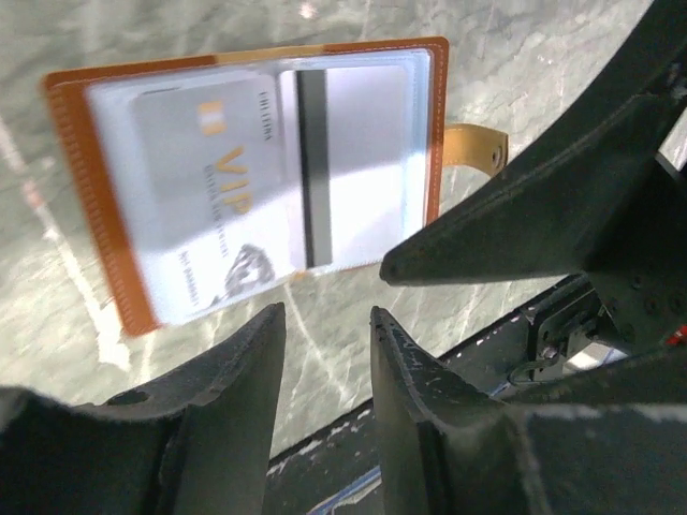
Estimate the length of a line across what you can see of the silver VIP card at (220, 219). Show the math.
True span ≈ 8.8 cm
Opposite edges: (207, 84), (228, 302)
Apparent span = √((228 − 207)² + (302 − 84)²) = 219 px
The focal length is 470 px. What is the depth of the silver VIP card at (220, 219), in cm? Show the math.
Distance = focal length × true span ÷ apparent span = 470 × 8.8 ÷ 219 = 18.9 cm
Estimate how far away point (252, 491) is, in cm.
10.0
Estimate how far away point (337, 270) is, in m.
0.244
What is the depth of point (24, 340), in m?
0.174
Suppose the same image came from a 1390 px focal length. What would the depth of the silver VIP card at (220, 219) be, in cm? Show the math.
Distance = focal length × true span ÷ apparent span = 1390 × 8.8 ÷ 219 = 55.9 cm
